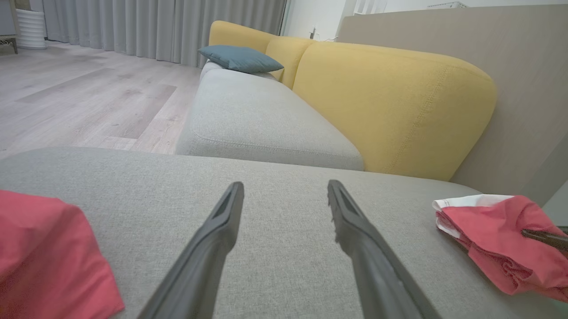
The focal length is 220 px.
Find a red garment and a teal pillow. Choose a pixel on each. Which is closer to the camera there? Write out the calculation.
Red garment: at (58, 285), depth ≈ 13.0 cm
Teal pillow: at (241, 59), depth ≈ 148.4 cm
Comparison: 13.0 < 148.4
Closer to the camera: red garment
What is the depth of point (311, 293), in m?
0.199
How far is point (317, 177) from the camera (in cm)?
40.7
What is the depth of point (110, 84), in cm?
166.5
